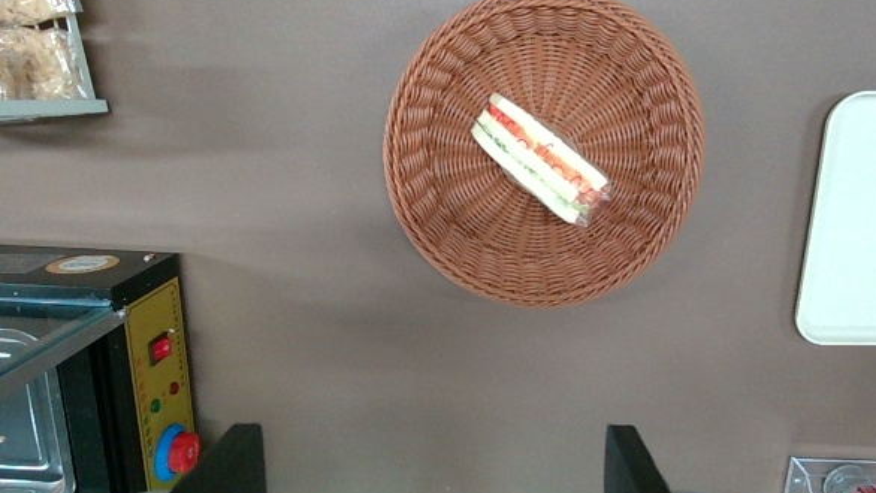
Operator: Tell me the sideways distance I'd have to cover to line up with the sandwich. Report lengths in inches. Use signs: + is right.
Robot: +2.5
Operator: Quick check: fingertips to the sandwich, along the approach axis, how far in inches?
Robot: 13.6
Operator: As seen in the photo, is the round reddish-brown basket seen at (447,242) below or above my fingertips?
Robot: above
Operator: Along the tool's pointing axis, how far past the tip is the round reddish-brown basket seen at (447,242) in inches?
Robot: 16.4
